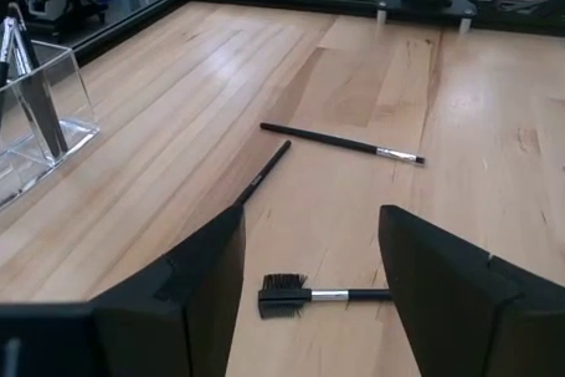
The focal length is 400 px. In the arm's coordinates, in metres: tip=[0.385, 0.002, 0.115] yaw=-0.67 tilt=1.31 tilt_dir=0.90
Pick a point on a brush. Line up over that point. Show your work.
Brush: at (320, 295)
Going straight down, the gripper lands: below the image
Gap right in the image ≈ 0.014 m
Gap up in the image ≈ 0.062 m
Image right, in the arm's axes = (cos(yaw), sin(yaw)) = (cos(-0.67), sin(-0.67)) = (0.784, -0.621)
Image up, in the arm's axes = (-sin(yaw), cos(yaw)) = (0.621, 0.784)
Move = gap right × image right + gap up × image up = 0.014 × (0.784, -0.621) + 0.062 × (0.621, 0.784) = (0.049, 0.040) m
Goal = tip + move = (0.385, 0.002) + (0.049, 0.040) = (0.434, 0.042) m
Length of the move = √(0.049² + 0.040²) = 0.063 m
Already lined up (within 0.02 m)? 0.063 ≥ 0.02, so no
